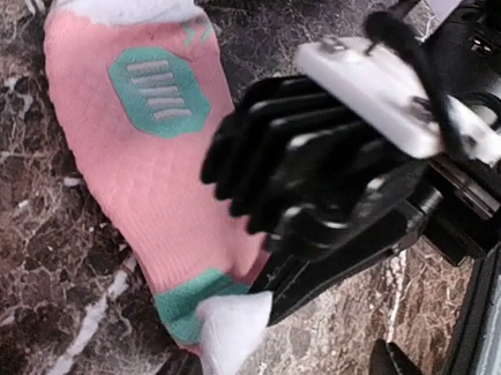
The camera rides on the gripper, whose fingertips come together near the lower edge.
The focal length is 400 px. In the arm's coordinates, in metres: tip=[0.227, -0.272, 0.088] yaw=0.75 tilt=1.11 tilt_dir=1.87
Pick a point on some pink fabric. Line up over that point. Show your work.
Pink fabric: pixel (142, 177)
Going straight down, the gripper lands at: (156, 357)
Gap right in the picture ≈ -0.018 m
Gap up in the picture ≈ 0.073 m
Picture right, in the arm's axes = (cos(yaw), sin(yaw)) = (cos(0.75), sin(0.75)) = (0.732, 0.682)
Picture up, in the arm's axes = (-sin(yaw), cos(yaw)) = (-0.682, 0.732)
Move = gap right * picture right + gap up * picture up = -0.018 * (0.732, 0.682) + 0.073 * (-0.682, 0.732) = (-0.063, 0.041) m
Goal = tip + move = (0.227, -0.272) + (-0.063, 0.041) = (0.164, -0.231) m
Distance to move = sqrt((-0.063)^2 + 0.041^2) = 0.075 m
Lined up before the move (within 0.02 m)? 0.075 >= 0.02, so no
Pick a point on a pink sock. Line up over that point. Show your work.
Pink sock: pixel (140, 95)
Going straight down, the gripper lands at: (156, 357)
Gap right in the picture ≈ -0.027 m
Gap up in the picture ≈ 0.112 m
Picture right, in the arm's axes = (cos(yaw), sin(yaw)) = (cos(0.75), sin(0.75)) = (0.732, 0.682)
Picture up, in the arm's axes = (-sin(yaw), cos(yaw)) = (-0.682, 0.732)
Move = gap right * picture right + gap up * picture up = -0.027 * (0.732, 0.682) + 0.112 * (-0.682, 0.732) = (-0.096, 0.064) m
Goal = tip + move = (0.227, -0.272) + (-0.096, 0.064) = (0.131, -0.208) m
Distance to move = sqrt((-0.096)^2 + 0.064^2) = 0.115 m
Lined up before the move (within 0.02 m)? 0.115 >= 0.02, so no
